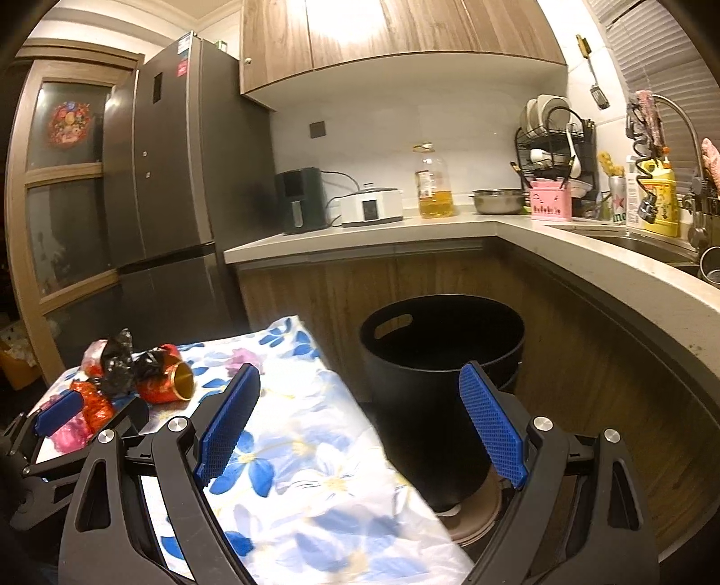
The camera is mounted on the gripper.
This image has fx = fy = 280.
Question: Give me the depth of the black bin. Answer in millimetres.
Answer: 461 mm

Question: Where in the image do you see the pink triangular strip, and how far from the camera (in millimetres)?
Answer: I don't see any pink triangular strip in this image.

